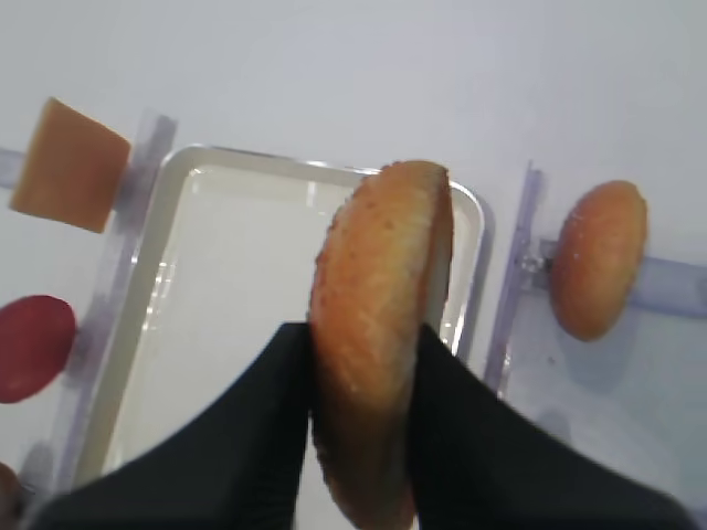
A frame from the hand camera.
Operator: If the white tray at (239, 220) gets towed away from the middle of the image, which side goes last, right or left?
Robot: right
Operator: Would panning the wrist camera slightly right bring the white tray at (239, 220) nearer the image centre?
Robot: no
